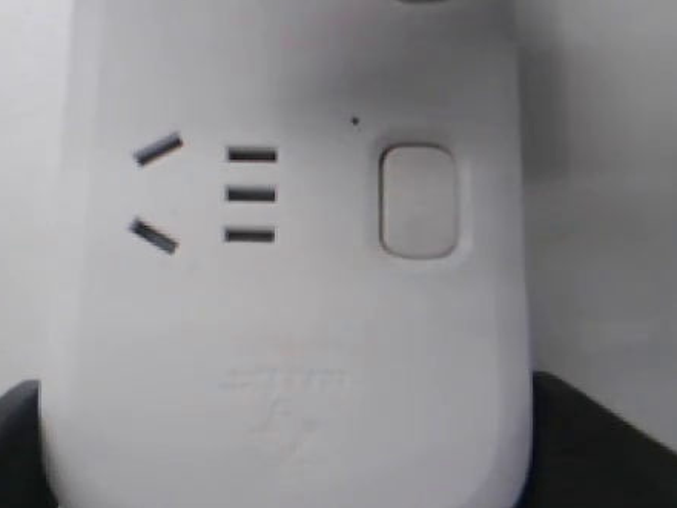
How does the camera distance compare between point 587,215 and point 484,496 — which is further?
point 587,215

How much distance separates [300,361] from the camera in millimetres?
104

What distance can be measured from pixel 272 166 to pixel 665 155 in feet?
0.264

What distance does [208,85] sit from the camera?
114 mm

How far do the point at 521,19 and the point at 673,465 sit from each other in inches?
3.71

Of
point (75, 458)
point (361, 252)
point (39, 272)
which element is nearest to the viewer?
point (75, 458)

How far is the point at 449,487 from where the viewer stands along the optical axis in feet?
0.336

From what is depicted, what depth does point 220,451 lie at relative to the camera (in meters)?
0.101

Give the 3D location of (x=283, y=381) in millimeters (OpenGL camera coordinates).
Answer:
(-8, -18, -104)

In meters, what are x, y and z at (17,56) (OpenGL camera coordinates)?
(-0.063, 0.039, -0.145)

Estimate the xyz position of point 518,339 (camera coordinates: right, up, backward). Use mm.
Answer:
(25, -12, -110)

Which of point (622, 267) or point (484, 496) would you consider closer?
point (484, 496)

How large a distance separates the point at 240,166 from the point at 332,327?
1.08 inches

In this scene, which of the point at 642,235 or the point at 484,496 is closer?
the point at 484,496

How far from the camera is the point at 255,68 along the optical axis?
11.5 centimetres

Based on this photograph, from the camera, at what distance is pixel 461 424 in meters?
0.105

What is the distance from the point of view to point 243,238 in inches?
4.32

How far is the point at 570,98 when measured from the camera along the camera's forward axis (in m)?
0.151

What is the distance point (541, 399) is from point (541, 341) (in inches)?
1.16

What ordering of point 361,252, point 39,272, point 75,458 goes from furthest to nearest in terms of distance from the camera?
point 39,272 → point 361,252 → point 75,458

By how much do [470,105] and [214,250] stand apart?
0.044 meters

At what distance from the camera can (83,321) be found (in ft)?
0.342

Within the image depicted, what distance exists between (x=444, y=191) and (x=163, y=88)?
0.045m
